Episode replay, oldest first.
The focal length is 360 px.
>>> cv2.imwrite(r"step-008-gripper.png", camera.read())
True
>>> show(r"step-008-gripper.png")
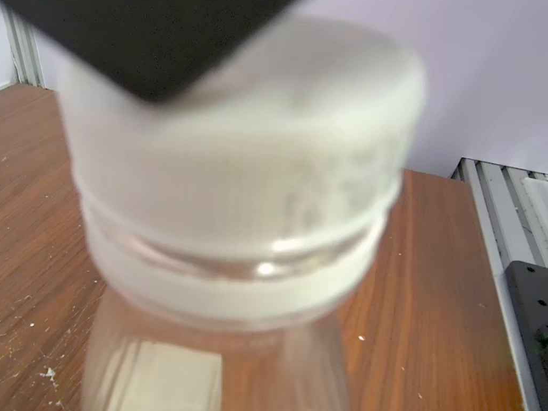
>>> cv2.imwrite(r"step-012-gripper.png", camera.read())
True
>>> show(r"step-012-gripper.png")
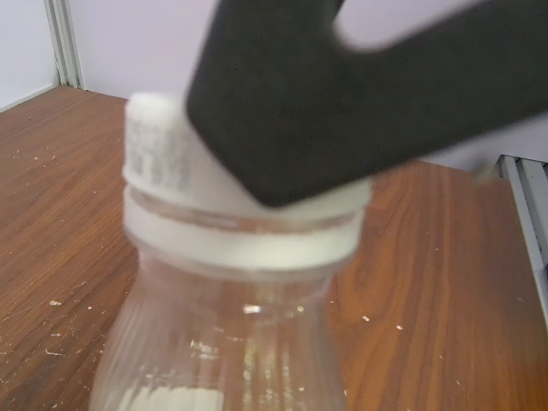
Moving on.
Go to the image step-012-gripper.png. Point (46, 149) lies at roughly 43.6cm from the camera.
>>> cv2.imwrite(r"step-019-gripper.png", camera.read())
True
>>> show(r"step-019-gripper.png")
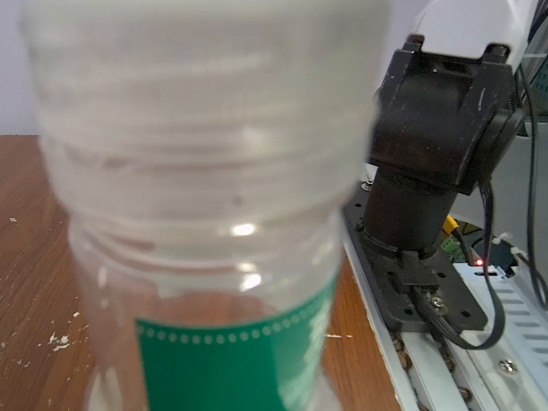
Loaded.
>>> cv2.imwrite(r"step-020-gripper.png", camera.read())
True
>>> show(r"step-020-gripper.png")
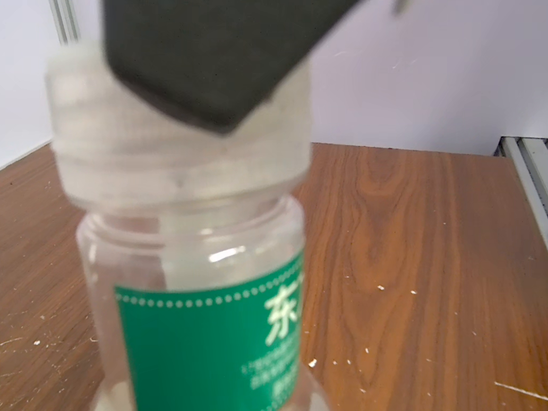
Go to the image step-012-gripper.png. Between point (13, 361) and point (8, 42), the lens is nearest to point (13, 361).
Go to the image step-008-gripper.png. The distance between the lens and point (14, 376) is 19.0cm.
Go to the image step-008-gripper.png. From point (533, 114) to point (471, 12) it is 13.4cm.
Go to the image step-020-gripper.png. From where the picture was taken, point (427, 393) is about 24.6cm away.
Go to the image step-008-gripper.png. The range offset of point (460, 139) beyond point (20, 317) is 30.8cm.
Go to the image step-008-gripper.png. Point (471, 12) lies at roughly 46.5cm from the camera.
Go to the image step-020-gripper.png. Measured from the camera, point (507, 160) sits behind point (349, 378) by 27.8cm.
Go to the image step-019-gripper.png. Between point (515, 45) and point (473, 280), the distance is 16.3cm.
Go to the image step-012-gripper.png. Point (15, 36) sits 52.7cm from the camera.
